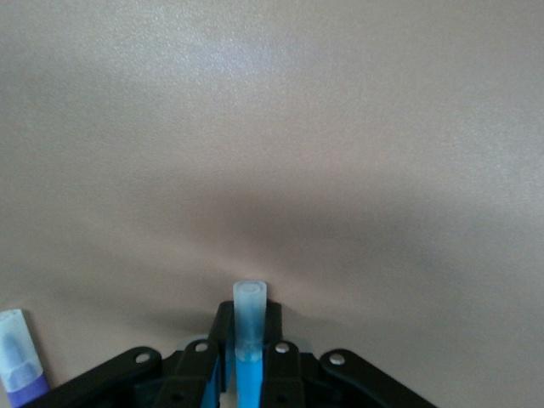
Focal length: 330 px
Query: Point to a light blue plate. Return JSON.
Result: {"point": null}
Query: Along the viewing direction, how far away is the spot at 245,140? Give it in inches. Return JSON.
Result: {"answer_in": 5.6}
Query: What's the distance from my viewpoint to the blue marker located at 251,327? Give it in inches. Return JSON.
Result: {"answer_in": 5.7}
Query: Depth estimate for the spot at 144,223, please. Give it in inches. Return JSON.
Result: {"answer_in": 5.9}
